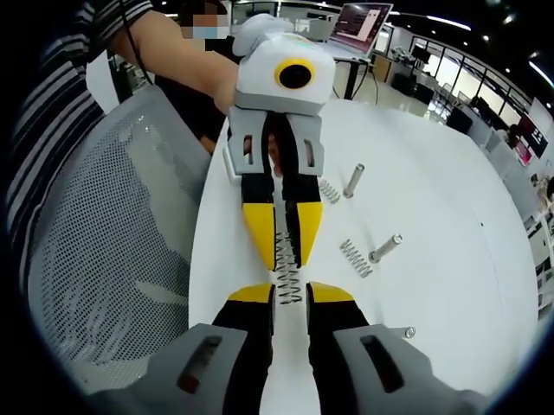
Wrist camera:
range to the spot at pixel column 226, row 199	0.249 metres
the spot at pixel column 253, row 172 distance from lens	0.129 metres
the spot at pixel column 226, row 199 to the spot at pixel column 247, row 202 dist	0.138 metres
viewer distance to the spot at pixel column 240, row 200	0.249 metres
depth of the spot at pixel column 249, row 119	0.135 metres
